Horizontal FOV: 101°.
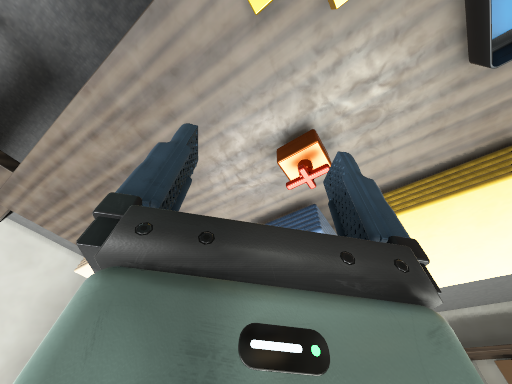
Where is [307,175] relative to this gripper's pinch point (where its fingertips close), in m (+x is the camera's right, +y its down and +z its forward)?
(0.089, -0.005, 0.246)

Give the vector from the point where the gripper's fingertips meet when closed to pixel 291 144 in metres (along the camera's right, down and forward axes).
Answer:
(0.069, -0.076, 0.303)

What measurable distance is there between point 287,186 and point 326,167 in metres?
0.081

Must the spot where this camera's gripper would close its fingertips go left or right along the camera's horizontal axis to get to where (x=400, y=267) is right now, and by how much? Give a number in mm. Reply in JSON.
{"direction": "right", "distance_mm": 38}

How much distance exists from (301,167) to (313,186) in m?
0.049

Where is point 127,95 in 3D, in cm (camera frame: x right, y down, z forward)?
(-26.0, -19.5, 42.9)

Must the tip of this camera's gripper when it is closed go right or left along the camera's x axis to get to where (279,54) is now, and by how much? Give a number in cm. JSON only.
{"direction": "right", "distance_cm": 3.4}

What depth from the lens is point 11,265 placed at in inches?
72.71

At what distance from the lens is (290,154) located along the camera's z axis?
16.89 inches

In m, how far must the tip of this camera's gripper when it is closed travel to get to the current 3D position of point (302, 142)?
0.303

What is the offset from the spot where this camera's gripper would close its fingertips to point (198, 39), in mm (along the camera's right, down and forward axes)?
(-105, -234, 211)

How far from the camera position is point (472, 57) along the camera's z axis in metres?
0.344

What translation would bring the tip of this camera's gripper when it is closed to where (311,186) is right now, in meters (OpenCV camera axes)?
(0.101, 0.015, 0.261)

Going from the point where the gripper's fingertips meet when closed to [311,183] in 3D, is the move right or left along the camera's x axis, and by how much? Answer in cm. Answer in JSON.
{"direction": "right", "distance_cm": 10.0}

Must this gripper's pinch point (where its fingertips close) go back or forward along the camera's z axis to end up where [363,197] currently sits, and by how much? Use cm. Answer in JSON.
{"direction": "back", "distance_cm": 4.2}

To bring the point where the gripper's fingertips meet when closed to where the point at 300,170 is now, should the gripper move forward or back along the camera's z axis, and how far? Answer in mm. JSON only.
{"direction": "forward", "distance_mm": 240}

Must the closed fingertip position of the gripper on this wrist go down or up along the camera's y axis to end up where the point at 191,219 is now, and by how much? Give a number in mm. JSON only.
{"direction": "down", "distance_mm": 34}

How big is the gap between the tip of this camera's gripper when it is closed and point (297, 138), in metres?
0.328

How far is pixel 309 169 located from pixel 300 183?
0.031 meters

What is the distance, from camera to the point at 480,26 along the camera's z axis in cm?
30.4
